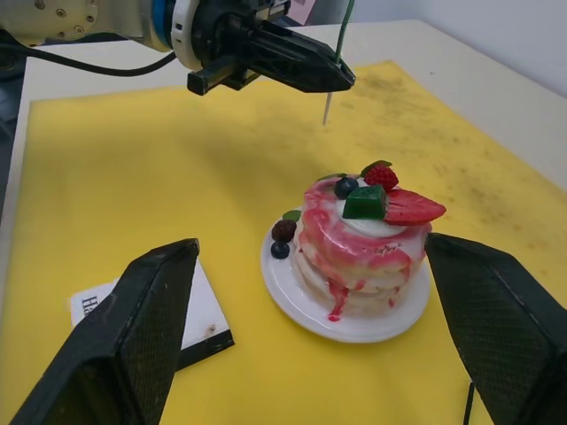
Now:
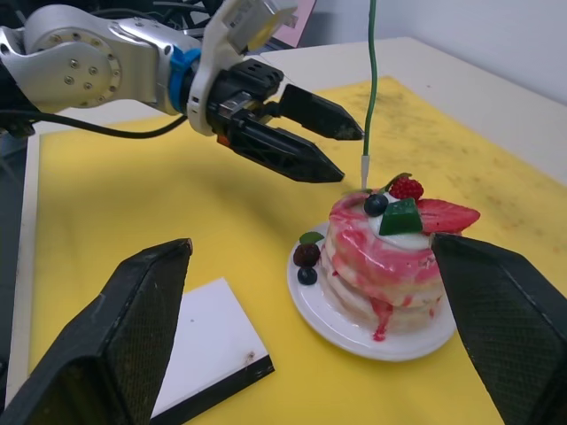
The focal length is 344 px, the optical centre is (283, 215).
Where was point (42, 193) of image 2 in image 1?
[27, 159]
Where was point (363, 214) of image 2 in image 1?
[333, 196]
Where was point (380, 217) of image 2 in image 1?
[345, 200]
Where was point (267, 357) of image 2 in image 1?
[228, 331]
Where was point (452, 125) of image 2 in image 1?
[447, 114]
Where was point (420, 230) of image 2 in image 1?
[382, 218]
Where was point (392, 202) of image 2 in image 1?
[360, 187]
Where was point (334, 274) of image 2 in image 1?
[300, 250]
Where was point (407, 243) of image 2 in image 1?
[368, 228]
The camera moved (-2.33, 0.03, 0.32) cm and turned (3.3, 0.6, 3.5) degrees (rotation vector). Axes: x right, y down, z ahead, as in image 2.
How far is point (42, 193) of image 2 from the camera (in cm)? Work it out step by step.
Match in image 1: (27, 159)
Lens distortion: too large to triangulate
Depth by eye ≈ 31.6 cm
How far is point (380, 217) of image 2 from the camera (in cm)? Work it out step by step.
Match in image 1: (345, 200)
Lens distortion: small
With the camera's turn undone = (345, 200) rotated by (-3.3, -0.6, -3.5) degrees = (341, 216)
Parallax in x = 341 − 380 = -39 px
Pixels from centre = 341 − 283 = 58 px
Depth = (focal length × move right − pixels from centre × move ahead) ÷ parallax = (344 × (-2.33) − 58 × 0.32) ÷ (-39) = (-801.52 − 18.56) ÷ (-39) = -820.08 ÷ (-39) = 21.0 cm
